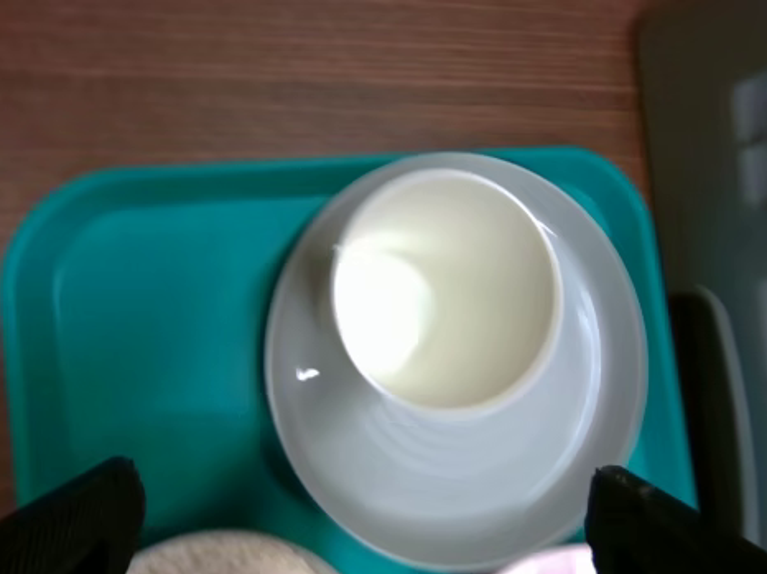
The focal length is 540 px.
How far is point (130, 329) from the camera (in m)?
0.223
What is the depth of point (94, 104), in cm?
23.1
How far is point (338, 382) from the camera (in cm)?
24.0
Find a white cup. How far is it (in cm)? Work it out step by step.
Position in the image: (455, 240)
Edges: (331, 292), (560, 292)
Span in pixels = 560 - 331 = 229 px
Actual span ≈ 7.5 cm
Distance = focal length × actual span / span in pixels = 540 × 7.5 / 229 = 17.7 cm
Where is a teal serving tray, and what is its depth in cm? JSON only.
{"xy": [147, 252], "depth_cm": 22.8}
